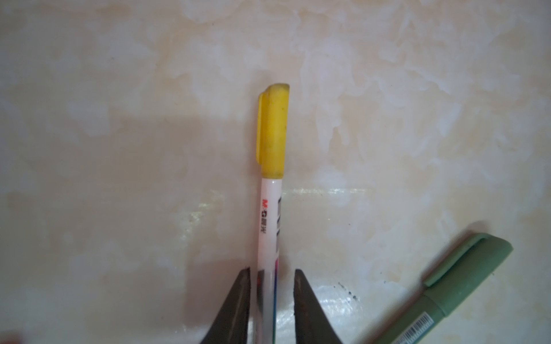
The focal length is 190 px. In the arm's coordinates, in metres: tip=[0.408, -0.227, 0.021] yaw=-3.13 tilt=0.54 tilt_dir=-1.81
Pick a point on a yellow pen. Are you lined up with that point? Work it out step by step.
Yellow pen: pixel (270, 128)
Spot straight below the gripper: (269, 279)
Gap right in the image ≈ 0.000 m
Gap up in the image ≈ 0.069 m
Image right, in the arm's axes = (cos(yaw), sin(yaw)) = (cos(-3.13), sin(-3.13)) = (-1.000, -0.012)
Image up, in the arm's axes = (-sin(yaw), cos(yaw)) = (0.012, -1.000)
Move = gap right × image right + gap up × image up = 0.000 × (-1.000, -0.012) + 0.069 × (0.012, -1.000) = (0.001, -0.069) m
New position = tip + move = (0.408, -0.227) + (0.001, -0.069) = (0.409, -0.296) m
Distance to move = √(0.001² + (-0.069)²) = 0.069 m
Lined up (within 0.02 m)? 0.069 ≥ 0.02, so no
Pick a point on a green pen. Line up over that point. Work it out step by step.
Green pen: pixel (460, 274)
Spot straight below the gripper: (269, 279)
Gap right in the image ≈ 0.112 m
Gap up in the image ≈ -0.006 m (measured in the arm's xy plane; from this camera angle, the point appears above the landing spot)
Image right, in the arm's axes = (cos(yaw), sin(yaw)) = (cos(-3.13), sin(-3.13)) = (-1.000, -0.012)
Image up, in the arm's axes = (-sin(yaw), cos(yaw)) = (0.012, -1.000)
Move = gap right × image right + gap up × image up = 0.112 × (-1.000, -0.012) + (-0.006) × (0.012, -1.000) = (-0.112, 0.005) m
New position = tip + move = (0.408, -0.227) + (-0.112, 0.005) = (0.296, -0.222) m
Distance to move = √((-0.112)² + 0.005²) = 0.112 m
Lined up before the move (within 0.02 m)? 0.112 ≥ 0.02, so no
